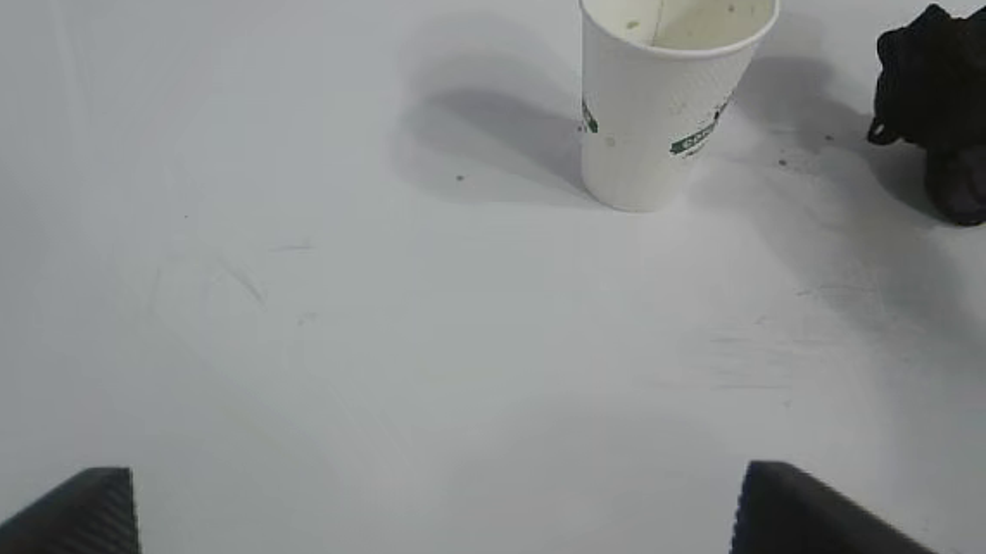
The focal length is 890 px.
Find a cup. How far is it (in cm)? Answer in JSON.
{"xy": [667, 71], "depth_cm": 40.0}
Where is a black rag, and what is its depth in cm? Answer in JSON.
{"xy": [938, 90], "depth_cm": 46.3}
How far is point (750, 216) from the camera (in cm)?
49.3
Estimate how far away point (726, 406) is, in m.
0.425
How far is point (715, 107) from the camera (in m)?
0.433
